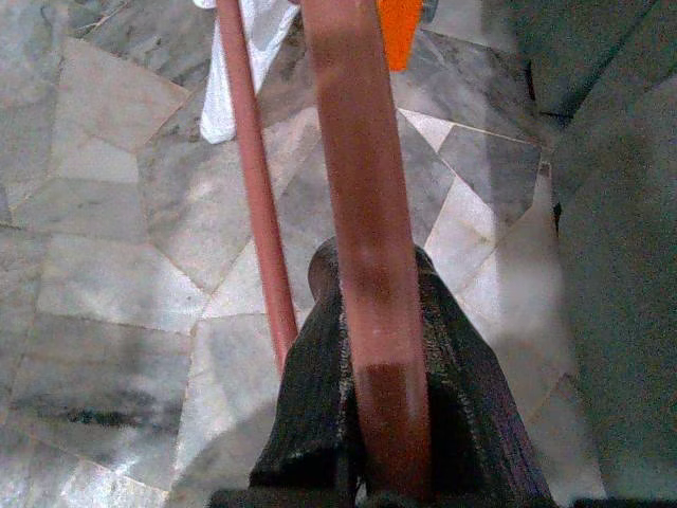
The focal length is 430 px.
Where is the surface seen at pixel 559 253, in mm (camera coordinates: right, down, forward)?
(457, 5, 886)

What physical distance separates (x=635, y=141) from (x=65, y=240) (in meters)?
0.978

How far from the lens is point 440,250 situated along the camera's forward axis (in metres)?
0.897

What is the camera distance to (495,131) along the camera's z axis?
3.412ft

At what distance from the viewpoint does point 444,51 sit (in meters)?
1.141

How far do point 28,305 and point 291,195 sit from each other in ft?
1.700

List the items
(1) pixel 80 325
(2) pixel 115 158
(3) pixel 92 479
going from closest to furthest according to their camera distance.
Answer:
(3) pixel 92 479, (1) pixel 80 325, (2) pixel 115 158

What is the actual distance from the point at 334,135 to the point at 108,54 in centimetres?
117.0

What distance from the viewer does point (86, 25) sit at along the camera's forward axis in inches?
40.79

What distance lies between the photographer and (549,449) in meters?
0.774

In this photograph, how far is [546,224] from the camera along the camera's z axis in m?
0.950

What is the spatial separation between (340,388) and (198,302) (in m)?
0.773

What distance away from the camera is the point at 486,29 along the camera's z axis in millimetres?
1194

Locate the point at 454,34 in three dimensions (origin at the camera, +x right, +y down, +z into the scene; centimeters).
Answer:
(32.0, -59.2, 117.3)

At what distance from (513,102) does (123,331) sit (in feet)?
3.370

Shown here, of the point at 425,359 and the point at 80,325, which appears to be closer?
the point at 425,359

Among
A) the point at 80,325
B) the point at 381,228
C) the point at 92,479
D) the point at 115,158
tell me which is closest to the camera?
the point at 381,228

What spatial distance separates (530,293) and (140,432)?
76.5 cm

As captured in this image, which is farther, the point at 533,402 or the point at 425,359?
the point at 533,402

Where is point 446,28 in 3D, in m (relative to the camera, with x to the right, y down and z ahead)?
(0.301, -0.614, 1.181)

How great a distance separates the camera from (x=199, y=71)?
3.309 ft

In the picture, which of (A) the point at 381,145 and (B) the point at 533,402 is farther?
(B) the point at 533,402

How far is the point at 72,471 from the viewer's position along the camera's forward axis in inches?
25.91
